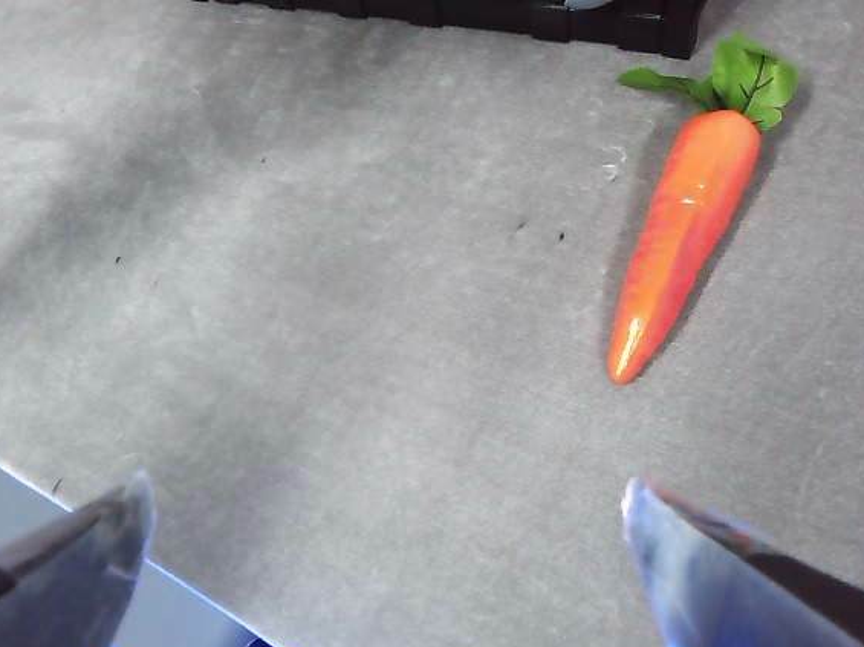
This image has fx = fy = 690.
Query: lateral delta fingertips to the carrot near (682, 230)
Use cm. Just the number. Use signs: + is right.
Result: +13.5
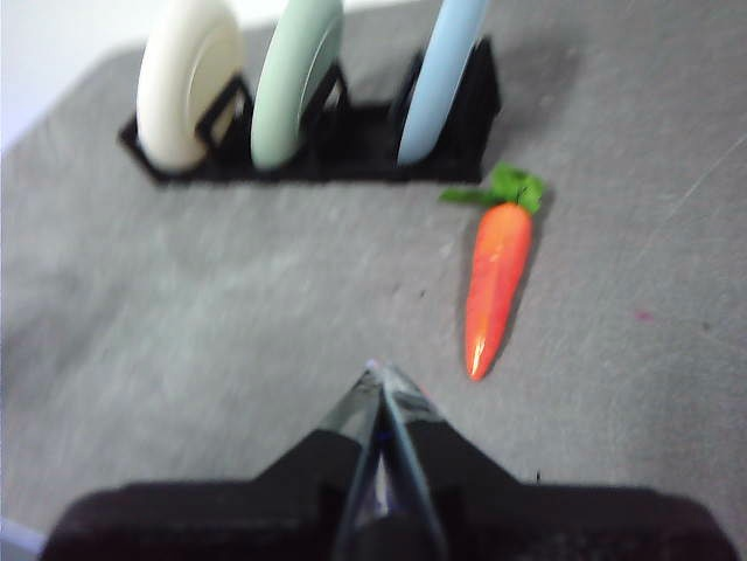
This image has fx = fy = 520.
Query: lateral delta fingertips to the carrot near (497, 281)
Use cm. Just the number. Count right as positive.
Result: +8.3
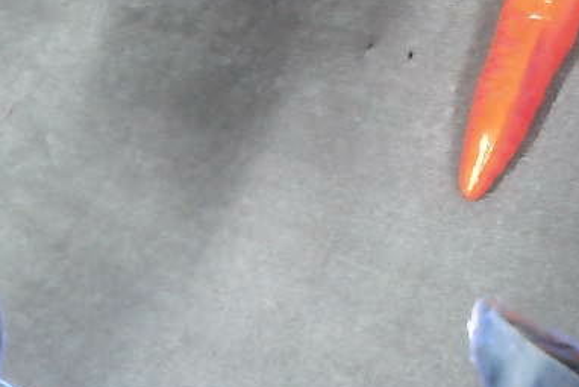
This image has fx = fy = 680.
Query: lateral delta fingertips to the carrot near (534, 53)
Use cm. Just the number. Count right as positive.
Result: +13.7
